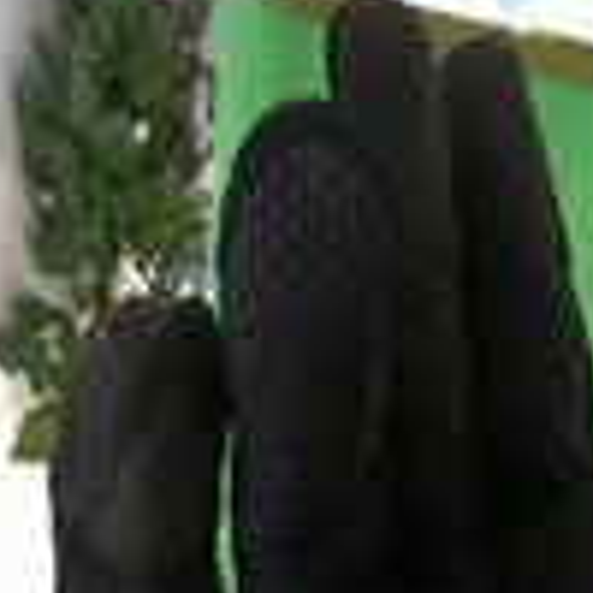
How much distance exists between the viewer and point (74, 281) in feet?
9.718

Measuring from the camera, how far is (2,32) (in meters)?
2.920

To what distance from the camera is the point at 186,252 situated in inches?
116.06

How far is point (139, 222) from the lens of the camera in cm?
290.9

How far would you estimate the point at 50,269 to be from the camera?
2950mm

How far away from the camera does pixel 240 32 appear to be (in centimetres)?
132.4

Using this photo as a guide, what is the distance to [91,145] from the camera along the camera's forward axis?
2890 millimetres

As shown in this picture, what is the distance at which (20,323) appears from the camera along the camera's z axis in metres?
2.956

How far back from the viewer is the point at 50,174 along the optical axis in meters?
2.939
